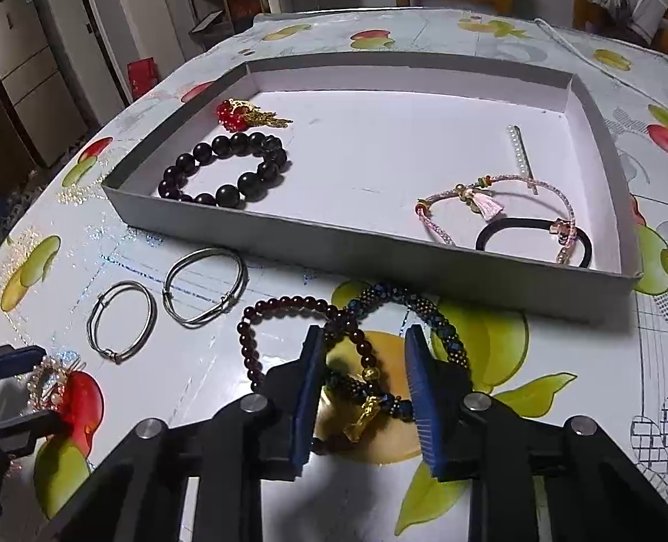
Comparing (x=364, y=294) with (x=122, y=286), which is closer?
(x=364, y=294)

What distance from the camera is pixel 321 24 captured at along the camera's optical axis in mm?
467

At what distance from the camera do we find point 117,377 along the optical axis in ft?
0.480

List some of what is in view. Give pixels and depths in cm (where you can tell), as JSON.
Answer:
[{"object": "black bead bracelet", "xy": [230, 164]}, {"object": "blue bead bracelet", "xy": [446, 329]}, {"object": "grey tray", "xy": [367, 249], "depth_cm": 13.3}, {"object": "dark red bead bracelet", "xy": [247, 335]}]

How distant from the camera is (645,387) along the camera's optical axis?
9.6 cm

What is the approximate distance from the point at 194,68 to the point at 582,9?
3.514ft

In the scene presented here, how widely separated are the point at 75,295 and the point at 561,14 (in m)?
1.406

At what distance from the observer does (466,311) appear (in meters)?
0.138

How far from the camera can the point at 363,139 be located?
0.730ft

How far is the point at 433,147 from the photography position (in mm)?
205

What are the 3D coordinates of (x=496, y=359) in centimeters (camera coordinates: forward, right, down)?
(12.3, 6.2, 3.5)

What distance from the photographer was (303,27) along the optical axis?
1.536ft

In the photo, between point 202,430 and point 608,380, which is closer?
point 202,430

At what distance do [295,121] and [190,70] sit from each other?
31.5cm

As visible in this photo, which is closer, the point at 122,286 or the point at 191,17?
the point at 122,286

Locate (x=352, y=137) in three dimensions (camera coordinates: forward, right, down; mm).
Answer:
(225, 11, -90)

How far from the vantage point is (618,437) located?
0.292 ft

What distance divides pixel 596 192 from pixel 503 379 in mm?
115
